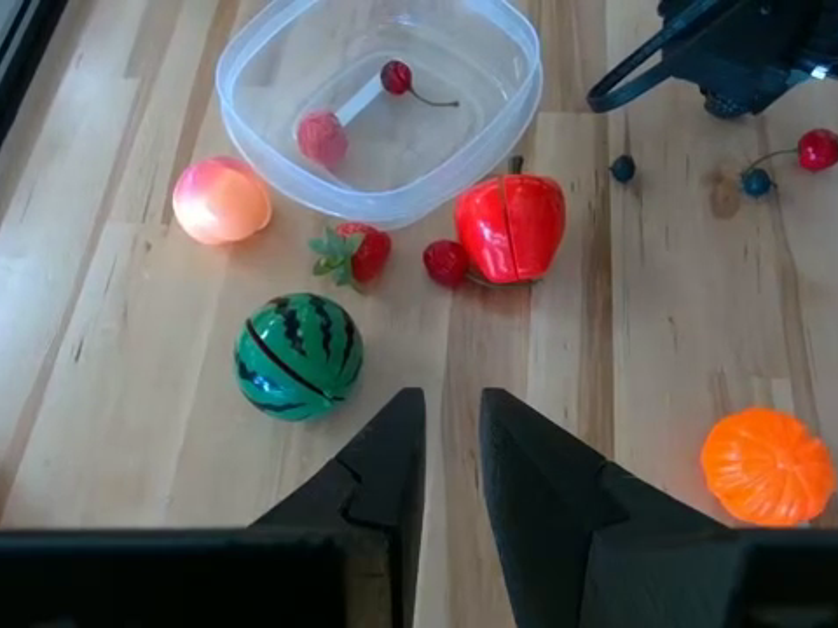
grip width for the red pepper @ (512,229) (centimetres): 5.5
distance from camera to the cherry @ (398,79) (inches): 14.3
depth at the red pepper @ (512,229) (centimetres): 28.2
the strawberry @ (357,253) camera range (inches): 12.0
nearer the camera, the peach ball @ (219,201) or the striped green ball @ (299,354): striped green ball
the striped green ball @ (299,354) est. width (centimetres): 5.9
